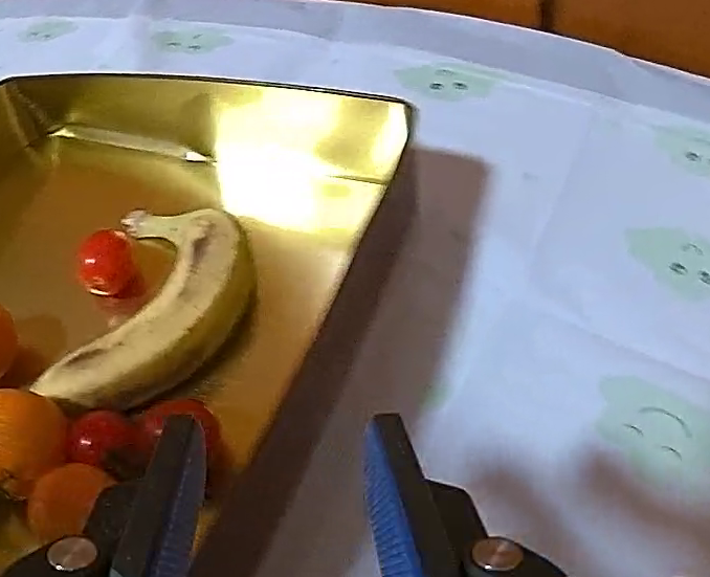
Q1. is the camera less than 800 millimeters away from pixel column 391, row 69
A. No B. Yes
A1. B

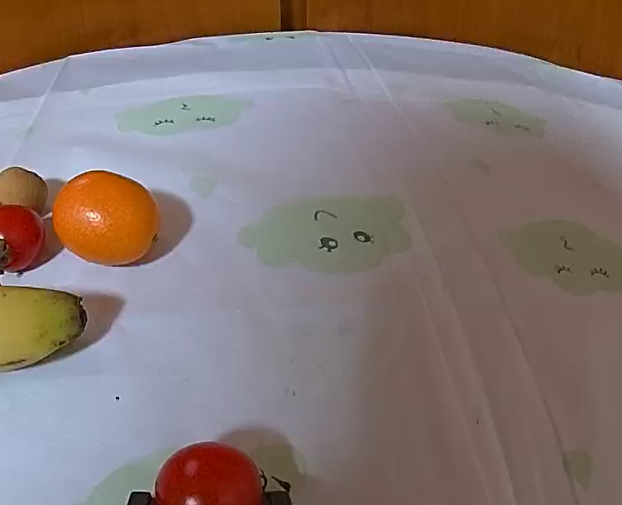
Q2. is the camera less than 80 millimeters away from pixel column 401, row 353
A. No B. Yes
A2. A

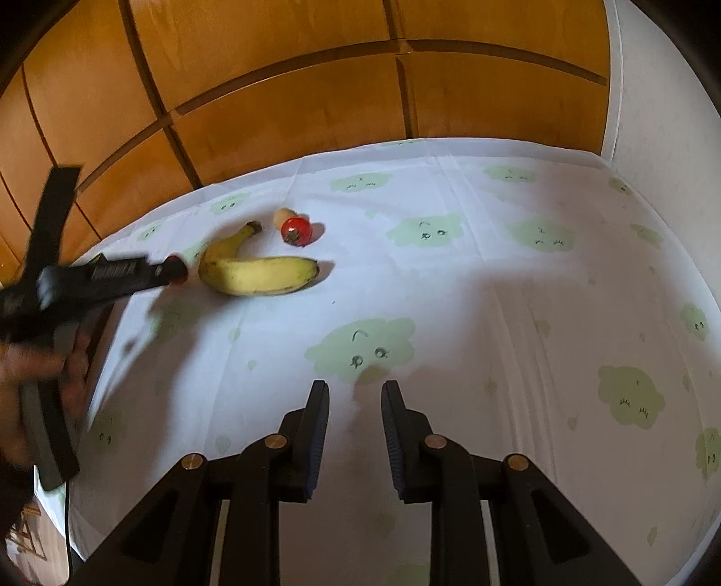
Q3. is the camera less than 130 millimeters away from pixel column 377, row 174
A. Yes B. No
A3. B

